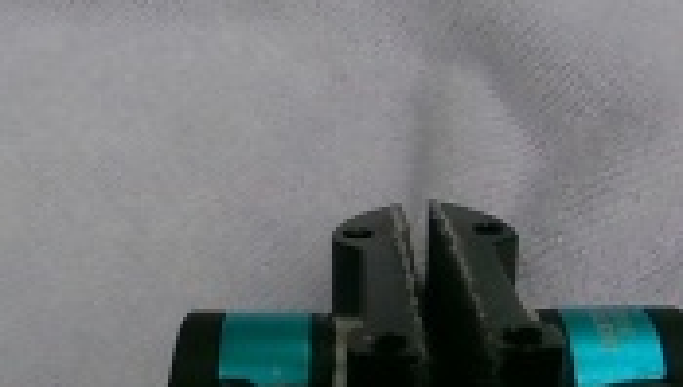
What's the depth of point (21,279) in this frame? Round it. 0.12 meters
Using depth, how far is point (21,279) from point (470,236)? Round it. 0.07 meters
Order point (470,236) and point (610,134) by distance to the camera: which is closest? Point (470,236)
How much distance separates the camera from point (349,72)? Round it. 0.13 meters
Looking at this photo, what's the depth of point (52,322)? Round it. 0.12 meters
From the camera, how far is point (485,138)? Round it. 0.13 meters
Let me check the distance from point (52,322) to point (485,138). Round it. 0.07 meters
